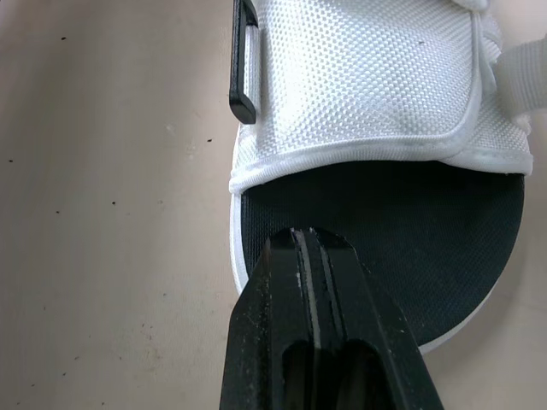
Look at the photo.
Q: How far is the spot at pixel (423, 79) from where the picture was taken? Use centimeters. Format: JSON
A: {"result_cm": 9.6}
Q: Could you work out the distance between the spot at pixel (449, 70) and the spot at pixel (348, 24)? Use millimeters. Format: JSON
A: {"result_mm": 35}
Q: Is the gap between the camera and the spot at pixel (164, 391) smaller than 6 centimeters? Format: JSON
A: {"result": false}
